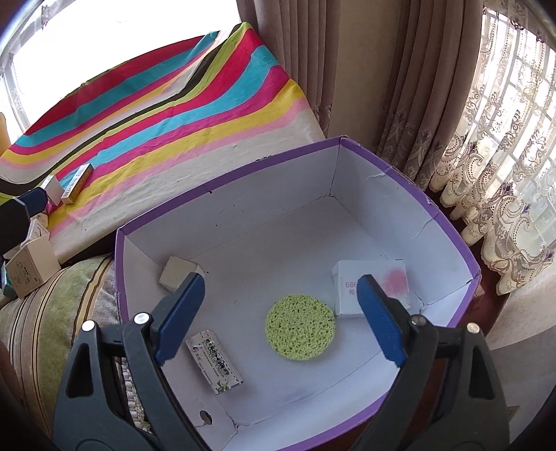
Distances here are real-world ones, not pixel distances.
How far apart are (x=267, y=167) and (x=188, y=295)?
6.88 inches

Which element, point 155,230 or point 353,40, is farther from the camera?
point 353,40

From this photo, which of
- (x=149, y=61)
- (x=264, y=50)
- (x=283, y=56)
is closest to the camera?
(x=264, y=50)

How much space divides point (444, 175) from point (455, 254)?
2.901 ft

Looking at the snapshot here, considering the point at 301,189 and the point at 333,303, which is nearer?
the point at 333,303

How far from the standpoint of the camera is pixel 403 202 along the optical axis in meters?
0.222

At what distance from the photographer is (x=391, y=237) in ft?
0.844

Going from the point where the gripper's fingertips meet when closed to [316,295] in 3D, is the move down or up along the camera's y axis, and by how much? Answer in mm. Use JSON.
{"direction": "down", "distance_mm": 61}

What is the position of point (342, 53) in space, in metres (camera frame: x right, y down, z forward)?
(0.191, -0.512, 0.512)

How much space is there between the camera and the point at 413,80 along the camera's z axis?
21.81 inches

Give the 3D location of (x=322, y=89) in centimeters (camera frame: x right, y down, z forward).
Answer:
(13.2, -40.6, 59.6)

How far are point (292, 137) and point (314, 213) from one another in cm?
11.8

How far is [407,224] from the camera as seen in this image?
8.92 inches

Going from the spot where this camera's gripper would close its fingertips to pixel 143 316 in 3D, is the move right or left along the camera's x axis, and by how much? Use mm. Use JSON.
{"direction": "left", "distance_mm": 58}

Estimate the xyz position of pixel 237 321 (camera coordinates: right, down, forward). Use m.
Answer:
(-0.052, 0.126, 0.226)

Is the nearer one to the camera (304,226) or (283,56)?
(304,226)

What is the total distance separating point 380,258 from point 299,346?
0.161 m

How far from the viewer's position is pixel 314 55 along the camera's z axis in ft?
1.536

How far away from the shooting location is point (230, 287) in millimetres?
252

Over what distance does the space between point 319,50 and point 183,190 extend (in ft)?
1.835

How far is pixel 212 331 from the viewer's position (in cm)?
20.9

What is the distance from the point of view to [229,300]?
241 millimetres

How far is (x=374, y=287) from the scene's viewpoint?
0.094m

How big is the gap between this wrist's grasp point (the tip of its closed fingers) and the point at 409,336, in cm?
8.4

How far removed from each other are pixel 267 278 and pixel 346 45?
0.693 meters

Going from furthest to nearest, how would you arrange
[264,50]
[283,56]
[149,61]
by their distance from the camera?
1. [149,61]
2. [283,56]
3. [264,50]

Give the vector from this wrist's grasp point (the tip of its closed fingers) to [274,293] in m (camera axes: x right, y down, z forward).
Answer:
(-0.010, 0.059, 0.118)
